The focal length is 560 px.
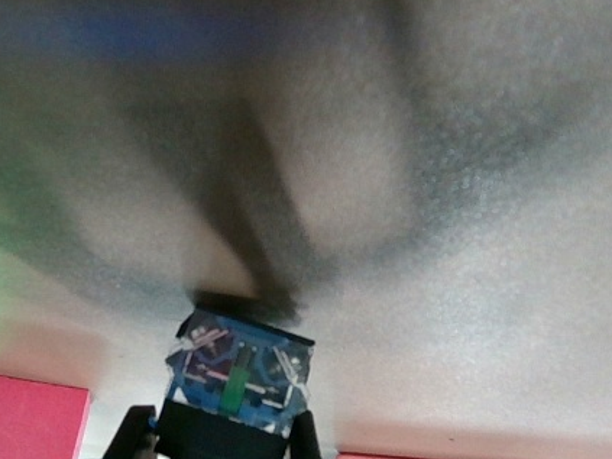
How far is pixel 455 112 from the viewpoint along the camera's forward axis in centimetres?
7.4

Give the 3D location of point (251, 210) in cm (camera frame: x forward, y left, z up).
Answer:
(10.1, 1.0, 0.3)

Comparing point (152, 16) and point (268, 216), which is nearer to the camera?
point (152, 16)

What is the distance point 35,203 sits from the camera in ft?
0.34

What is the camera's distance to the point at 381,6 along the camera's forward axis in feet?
0.20

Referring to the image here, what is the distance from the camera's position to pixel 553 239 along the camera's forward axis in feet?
0.34

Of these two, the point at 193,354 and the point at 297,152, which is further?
the point at 193,354

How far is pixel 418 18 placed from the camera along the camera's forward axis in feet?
0.20

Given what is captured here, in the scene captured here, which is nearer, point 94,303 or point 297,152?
point 297,152

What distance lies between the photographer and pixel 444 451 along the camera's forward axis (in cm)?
37.7

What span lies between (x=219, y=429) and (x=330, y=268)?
0.161ft

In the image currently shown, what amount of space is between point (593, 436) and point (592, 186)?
0.783ft

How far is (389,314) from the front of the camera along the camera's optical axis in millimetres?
145

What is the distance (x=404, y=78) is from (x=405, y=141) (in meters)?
0.01

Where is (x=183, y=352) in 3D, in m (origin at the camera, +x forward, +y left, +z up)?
(0.137, 0.031, -0.031)

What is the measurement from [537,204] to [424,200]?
18 millimetres

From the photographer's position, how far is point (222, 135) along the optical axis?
8.2 cm

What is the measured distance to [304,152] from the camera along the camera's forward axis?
3.30 inches

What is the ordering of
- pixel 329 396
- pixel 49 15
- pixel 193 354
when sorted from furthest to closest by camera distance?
pixel 329 396 > pixel 193 354 > pixel 49 15

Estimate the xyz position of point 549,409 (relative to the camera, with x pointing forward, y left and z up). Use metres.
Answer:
(0.229, -0.096, -0.072)

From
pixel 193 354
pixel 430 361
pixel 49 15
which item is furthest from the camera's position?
pixel 430 361

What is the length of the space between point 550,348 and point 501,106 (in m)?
0.11

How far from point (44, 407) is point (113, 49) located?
0.27 meters
